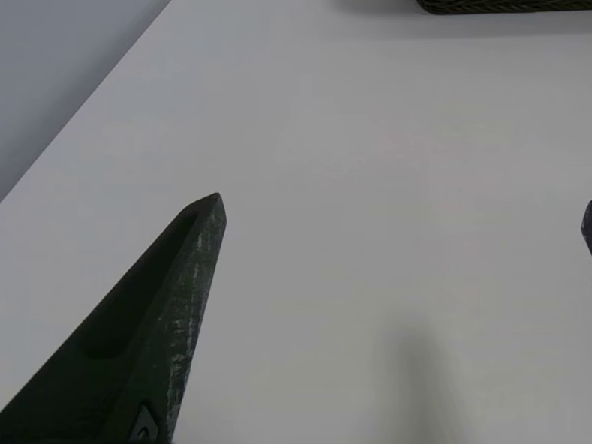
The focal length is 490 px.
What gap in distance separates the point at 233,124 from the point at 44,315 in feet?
0.528

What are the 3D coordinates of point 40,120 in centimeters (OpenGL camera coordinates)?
(-17.4, 7.0, -36.2)

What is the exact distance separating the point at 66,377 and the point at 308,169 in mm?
222

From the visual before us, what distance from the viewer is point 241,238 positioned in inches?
9.96

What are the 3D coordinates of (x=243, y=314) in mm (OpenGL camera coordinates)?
(-22, -41, -217)

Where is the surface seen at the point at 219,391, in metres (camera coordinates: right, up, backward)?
(-0.029, -0.066, -0.192)

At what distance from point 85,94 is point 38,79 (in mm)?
49

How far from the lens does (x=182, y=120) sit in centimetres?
34.5

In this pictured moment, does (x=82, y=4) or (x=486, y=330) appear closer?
(x=486, y=330)

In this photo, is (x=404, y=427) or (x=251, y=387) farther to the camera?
(x=251, y=387)

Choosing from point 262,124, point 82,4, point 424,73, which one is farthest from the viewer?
point 82,4

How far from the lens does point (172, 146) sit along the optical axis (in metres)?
0.323

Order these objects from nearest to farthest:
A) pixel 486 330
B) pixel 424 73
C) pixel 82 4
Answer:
pixel 486 330 < pixel 424 73 < pixel 82 4

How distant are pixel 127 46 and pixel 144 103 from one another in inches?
5.09

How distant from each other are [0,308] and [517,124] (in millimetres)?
297

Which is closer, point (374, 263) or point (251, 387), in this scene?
point (251, 387)

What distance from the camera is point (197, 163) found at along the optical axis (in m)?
0.306

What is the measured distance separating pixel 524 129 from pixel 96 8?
352mm

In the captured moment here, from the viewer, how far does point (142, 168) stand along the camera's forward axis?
309 mm

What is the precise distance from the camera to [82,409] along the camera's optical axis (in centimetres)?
6.9

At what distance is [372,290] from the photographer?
215mm

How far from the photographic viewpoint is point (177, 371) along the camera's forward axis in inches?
3.63

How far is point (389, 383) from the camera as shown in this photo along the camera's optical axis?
18.2 centimetres
